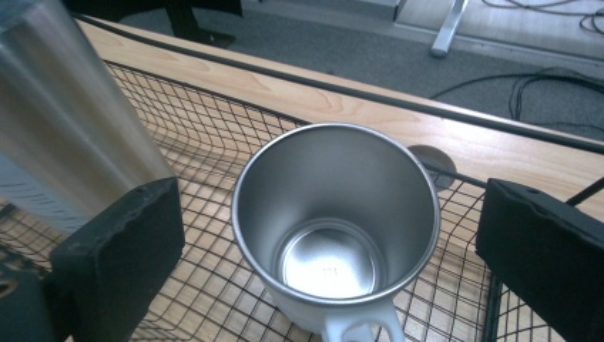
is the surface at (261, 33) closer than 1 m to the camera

No

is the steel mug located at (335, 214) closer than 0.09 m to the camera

No

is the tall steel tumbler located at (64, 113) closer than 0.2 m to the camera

Yes

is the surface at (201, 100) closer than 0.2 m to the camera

No

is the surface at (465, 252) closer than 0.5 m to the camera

Yes

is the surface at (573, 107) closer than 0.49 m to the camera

No

